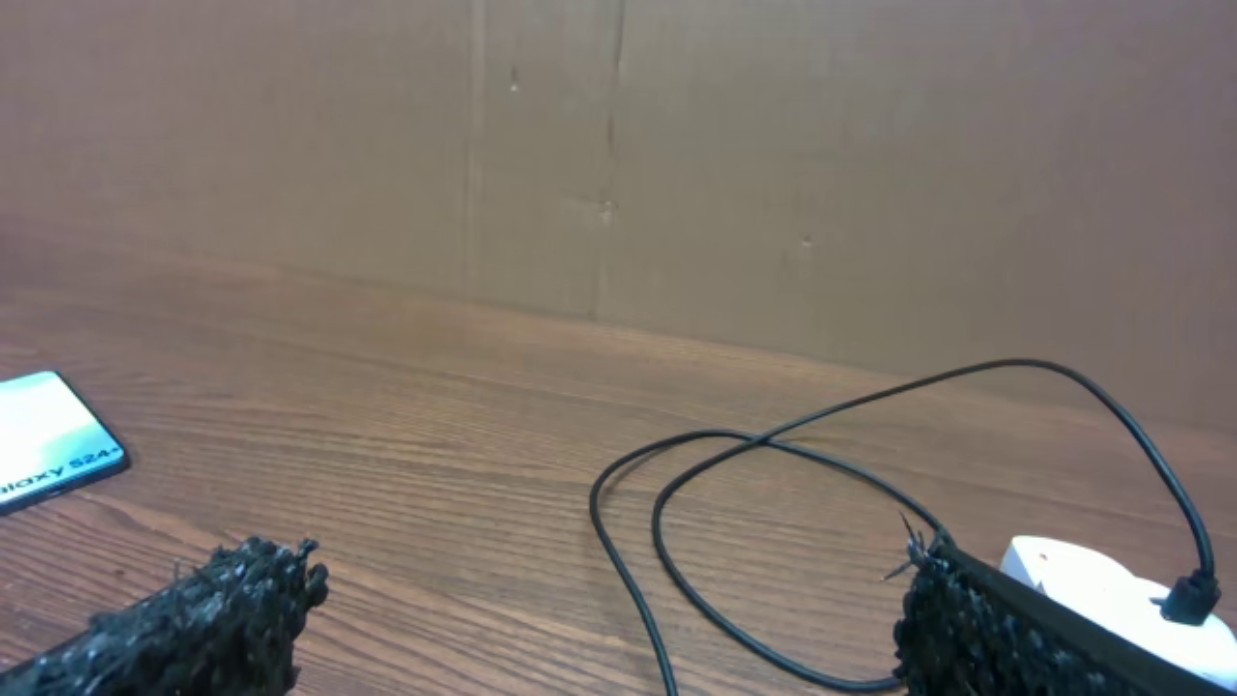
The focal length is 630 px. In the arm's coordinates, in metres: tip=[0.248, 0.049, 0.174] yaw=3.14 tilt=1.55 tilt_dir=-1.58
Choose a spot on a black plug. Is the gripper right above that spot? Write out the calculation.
Black plug: pixel (1191, 600)
Where the gripper would land: below the picture
Error right in the picture ≈ 0.258 m
Error up in the picture ≈ 0.123 m
Picture right, in the arm's axes = (cos(yaw), sin(yaw)) = (cos(3.14), sin(3.14)) = (-1.000, 0.002)
Picture up, in the arm's axes = (-sin(yaw), cos(yaw)) = (-0.002, -1.000)
Move = error right · picture right + error up · picture up = 0.258 · (-1.000, 0.002) + 0.123 · (-0.002, -1.000) = (-0.258, -0.122) m
Goal = tip + move = (0.248, 0.049) + (-0.258, -0.122) = (-0.010, -0.073) m
Length of the move = √((-0.258)² + (-0.122)²) = 0.285 m
Lined up (within 0.02 m)? 0.285 ≥ 0.02, so no
